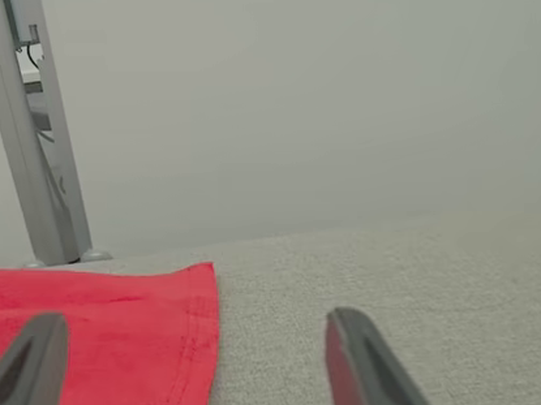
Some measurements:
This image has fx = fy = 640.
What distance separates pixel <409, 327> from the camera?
33.9 centimetres
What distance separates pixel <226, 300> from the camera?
37.6 centimetres
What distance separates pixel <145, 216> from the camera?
72.5 centimetres
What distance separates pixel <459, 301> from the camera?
36.3 centimetres
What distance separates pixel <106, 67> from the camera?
65.0 centimetres
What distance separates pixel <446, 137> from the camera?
72.4 centimetres
